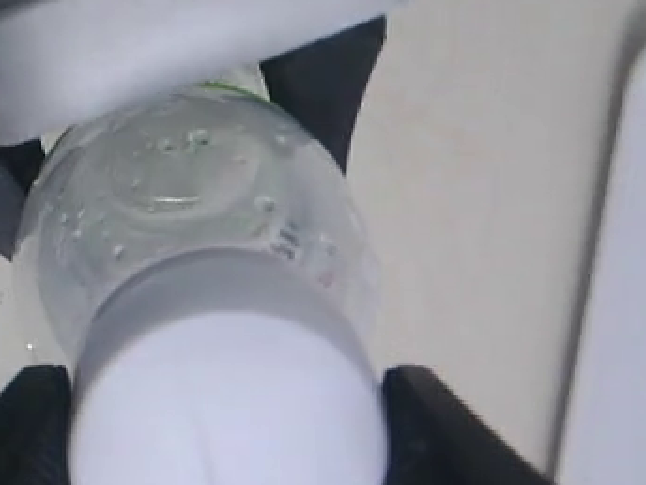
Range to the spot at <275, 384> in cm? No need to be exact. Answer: approximately 11 cm
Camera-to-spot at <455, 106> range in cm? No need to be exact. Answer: approximately 36 cm
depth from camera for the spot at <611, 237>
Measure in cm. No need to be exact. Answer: approximately 38 cm
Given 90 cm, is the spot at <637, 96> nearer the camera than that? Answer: yes
